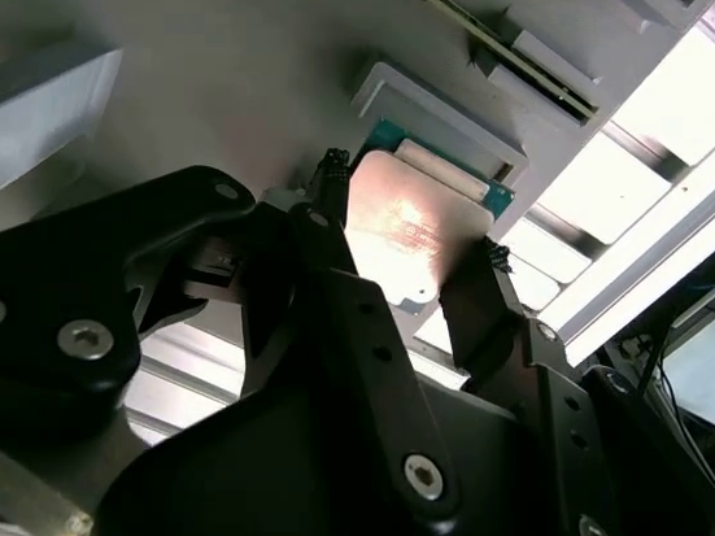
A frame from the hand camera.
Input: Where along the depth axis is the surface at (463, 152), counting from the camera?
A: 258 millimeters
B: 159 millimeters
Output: B
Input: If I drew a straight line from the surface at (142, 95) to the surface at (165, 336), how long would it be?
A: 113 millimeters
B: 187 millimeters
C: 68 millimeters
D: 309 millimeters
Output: A
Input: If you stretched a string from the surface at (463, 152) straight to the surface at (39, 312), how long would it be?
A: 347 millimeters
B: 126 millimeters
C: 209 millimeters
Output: B
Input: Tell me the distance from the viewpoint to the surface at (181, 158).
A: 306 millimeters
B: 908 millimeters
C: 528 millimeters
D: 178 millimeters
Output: D
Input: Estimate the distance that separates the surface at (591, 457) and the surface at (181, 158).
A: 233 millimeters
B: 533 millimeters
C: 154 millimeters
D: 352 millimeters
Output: C
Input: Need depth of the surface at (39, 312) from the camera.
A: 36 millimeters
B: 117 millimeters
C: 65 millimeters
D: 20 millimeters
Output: C
